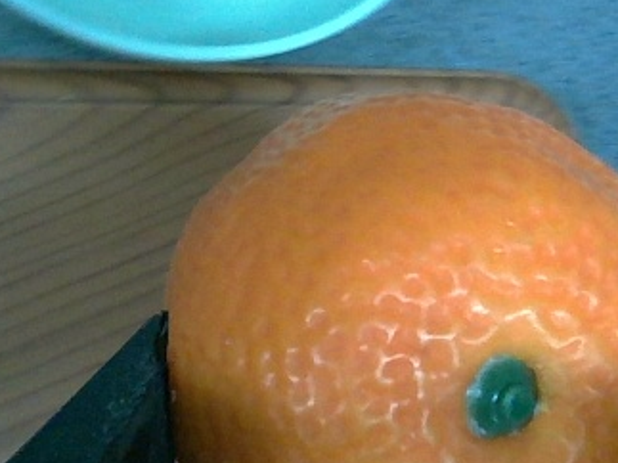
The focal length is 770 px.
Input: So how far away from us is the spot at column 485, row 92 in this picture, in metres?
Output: About 0.221 metres
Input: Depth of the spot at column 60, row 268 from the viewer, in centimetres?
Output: About 19.0 centimetres
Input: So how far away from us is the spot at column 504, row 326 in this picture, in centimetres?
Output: About 8.0 centimetres
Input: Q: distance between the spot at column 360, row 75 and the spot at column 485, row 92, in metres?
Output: About 0.038 metres
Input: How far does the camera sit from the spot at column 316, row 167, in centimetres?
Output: About 8.9 centimetres
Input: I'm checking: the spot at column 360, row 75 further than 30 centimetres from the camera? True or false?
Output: False
